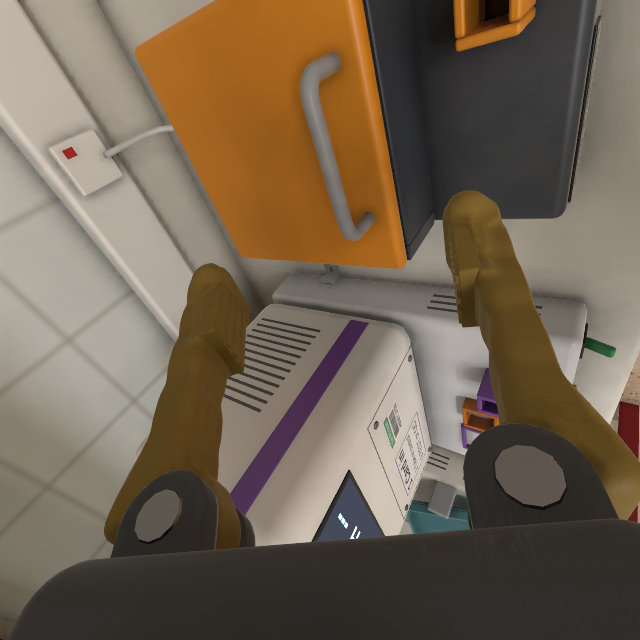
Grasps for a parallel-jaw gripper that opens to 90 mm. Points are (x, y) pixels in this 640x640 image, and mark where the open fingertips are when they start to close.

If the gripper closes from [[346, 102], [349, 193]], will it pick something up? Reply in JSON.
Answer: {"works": false, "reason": "too_narrow"}

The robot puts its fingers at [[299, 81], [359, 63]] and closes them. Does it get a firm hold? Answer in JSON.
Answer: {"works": false, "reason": "off_balance"}

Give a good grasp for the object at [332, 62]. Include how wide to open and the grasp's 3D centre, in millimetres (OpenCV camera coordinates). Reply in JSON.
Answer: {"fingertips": [[321, 176], [378, 101]], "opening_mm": 67, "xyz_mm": [17, -114, 223]}

